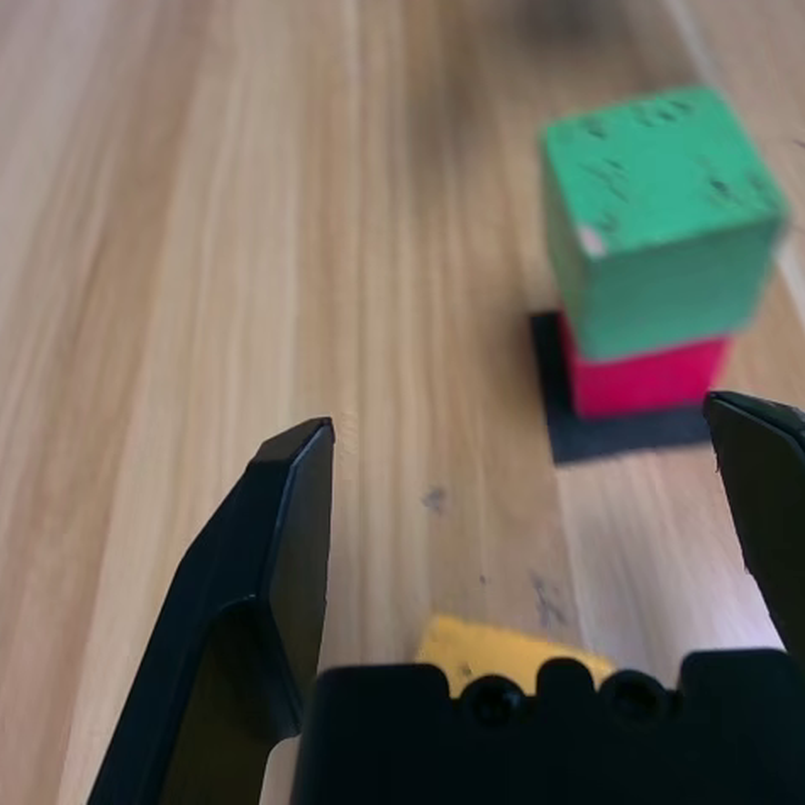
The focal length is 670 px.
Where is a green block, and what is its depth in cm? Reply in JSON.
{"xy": [666, 212], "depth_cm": 13.2}
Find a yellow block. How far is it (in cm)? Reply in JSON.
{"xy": [466, 651], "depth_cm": 13.5}
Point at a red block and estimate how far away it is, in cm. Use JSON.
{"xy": [673, 377], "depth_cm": 18.2}
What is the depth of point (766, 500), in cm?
10.4
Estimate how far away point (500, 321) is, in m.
0.222
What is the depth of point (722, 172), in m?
0.135
